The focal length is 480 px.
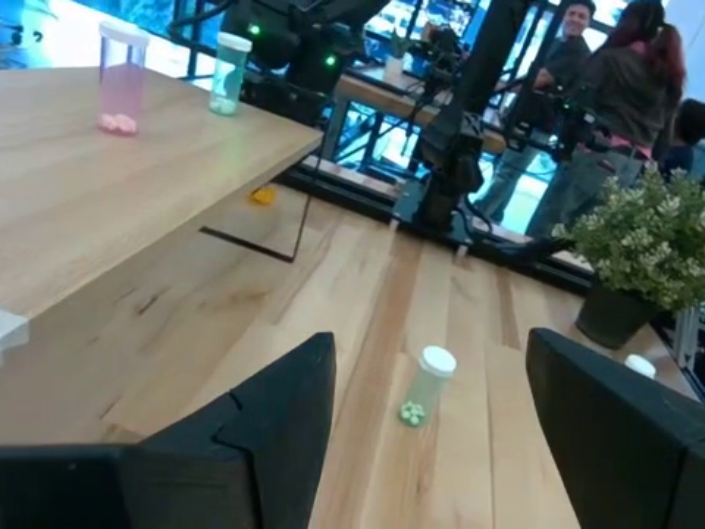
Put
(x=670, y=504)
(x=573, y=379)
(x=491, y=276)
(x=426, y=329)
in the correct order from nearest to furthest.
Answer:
(x=670, y=504) → (x=573, y=379) → (x=426, y=329) → (x=491, y=276)

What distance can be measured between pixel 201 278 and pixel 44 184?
0.775 feet

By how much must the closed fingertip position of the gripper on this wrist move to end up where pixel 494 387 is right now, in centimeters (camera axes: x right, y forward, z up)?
(11.7, 33.5, -9.7)

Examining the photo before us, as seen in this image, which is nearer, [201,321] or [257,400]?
[257,400]

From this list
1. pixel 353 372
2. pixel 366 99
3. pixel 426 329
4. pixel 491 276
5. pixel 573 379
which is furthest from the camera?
pixel 366 99

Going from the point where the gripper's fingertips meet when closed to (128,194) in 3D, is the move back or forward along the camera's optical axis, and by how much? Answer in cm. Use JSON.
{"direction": "forward", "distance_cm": 13.3}

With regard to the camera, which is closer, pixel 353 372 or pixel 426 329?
pixel 353 372

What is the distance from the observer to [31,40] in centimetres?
355.9

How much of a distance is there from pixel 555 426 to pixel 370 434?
11.06 inches

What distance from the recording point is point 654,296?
482mm

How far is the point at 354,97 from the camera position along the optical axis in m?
1.901

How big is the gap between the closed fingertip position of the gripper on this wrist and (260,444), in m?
0.055

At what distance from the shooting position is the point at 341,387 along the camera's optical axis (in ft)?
1.265

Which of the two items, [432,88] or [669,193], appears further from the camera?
[432,88]

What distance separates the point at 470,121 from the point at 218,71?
362 millimetres

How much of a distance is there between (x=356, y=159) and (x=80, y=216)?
282.7 centimetres

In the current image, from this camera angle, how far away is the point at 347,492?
0.303 m

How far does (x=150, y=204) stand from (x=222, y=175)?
6.6 centimetres

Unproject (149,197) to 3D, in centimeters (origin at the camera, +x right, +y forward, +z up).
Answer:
(-10.1, 24.6, 3.3)

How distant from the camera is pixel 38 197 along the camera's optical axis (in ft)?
0.709

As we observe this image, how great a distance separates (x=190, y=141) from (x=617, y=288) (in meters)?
0.463

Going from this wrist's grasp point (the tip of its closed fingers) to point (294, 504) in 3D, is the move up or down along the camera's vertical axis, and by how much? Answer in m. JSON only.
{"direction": "down", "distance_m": 0.019}

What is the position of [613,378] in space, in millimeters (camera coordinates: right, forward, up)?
(43, 75, -19)

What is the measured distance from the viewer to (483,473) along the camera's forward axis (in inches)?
13.71

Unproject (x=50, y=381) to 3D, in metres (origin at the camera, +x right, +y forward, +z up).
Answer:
(-0.192, 0.314, -0.074)

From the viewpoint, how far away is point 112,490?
0.037 m

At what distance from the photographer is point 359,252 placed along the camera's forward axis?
23.97 inches
